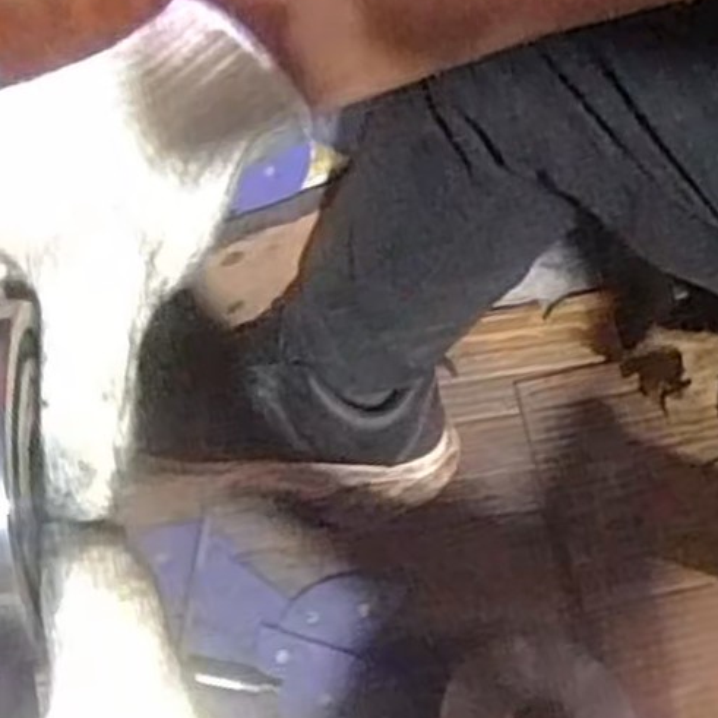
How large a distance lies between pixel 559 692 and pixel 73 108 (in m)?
0.603

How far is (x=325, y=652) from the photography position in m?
0.774

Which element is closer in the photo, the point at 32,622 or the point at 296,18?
the point at 32,622

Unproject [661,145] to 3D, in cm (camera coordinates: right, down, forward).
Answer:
(10.9, -7.8, 41.2)

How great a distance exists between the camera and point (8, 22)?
27.91 inches

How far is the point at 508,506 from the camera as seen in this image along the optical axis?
2.749ft

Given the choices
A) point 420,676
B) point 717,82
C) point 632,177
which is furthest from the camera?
point 420,676

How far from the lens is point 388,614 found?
793mm

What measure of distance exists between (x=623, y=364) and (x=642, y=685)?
0.232 m

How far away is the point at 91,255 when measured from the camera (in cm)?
28.0

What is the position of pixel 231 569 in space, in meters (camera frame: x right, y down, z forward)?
(-0.091, 0.149, 0.798)

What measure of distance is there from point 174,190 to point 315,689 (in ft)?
1.785

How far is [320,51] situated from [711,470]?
2.045ft

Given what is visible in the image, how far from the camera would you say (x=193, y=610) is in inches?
30.84

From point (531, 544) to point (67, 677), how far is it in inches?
24.28

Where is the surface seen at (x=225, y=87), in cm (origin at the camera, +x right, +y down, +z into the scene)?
(-3.6, -7.4, 30.1)

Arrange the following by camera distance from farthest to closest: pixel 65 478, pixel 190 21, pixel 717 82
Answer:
pixel 717 82 > pixel 190 21 > pixel 65 478

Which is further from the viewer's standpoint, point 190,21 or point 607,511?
point 607,511

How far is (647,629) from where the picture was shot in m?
0.805

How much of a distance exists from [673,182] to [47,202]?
0.797 feet

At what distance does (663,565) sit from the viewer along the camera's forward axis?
0.823 m

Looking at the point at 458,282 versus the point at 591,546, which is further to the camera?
the point at 591,546

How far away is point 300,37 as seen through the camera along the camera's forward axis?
0.315 m
